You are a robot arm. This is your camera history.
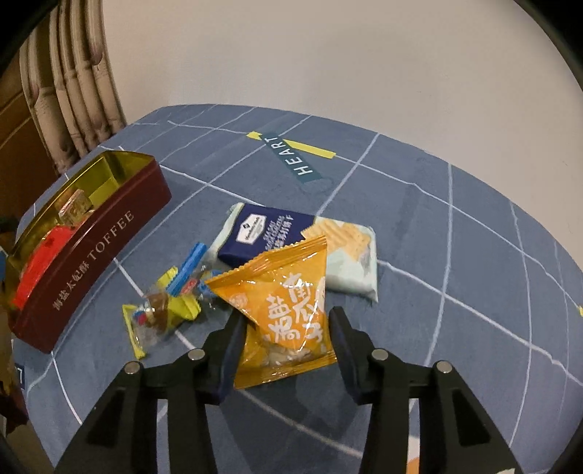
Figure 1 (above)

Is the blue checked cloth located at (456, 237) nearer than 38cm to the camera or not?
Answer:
Yes.
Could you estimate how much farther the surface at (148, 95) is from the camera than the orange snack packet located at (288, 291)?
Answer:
About 42.2cm.
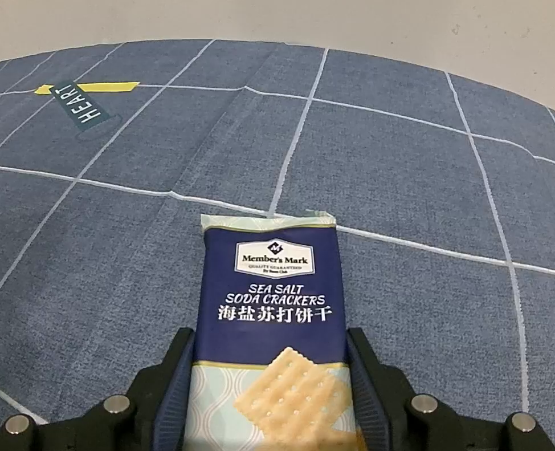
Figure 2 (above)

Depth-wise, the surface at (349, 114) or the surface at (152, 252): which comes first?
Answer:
The surface at (152, 252).
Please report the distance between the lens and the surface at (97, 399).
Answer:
About 10.5cm.
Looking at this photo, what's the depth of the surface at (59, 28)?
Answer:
About 36.5cm.
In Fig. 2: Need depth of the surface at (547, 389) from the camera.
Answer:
About 10.5cm.
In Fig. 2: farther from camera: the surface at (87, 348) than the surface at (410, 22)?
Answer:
No.
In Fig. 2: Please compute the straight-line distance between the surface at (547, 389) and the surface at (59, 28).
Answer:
About 60.6cm.
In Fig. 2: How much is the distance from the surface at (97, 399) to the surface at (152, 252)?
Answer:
About 7.1cm.
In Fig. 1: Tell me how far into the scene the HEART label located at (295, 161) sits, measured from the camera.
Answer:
About 24.8cm.
